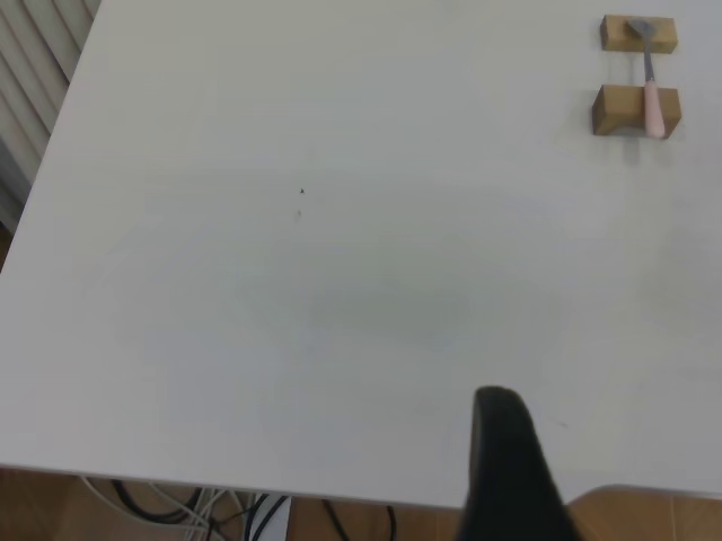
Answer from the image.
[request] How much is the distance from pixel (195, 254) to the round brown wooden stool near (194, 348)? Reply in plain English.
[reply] The camera can't see the round brown wooden stool from here.
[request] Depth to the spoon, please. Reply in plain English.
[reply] Looking through the camera, the spoon is about 21.8 inches away.
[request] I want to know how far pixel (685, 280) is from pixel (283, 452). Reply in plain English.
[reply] Pixel (685, 280) and pixel (283, 452) sit about 12.6 inches from each other.
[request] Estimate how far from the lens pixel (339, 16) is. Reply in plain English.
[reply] The range from the camera to pixel (339, 16) is 25.6 inches.
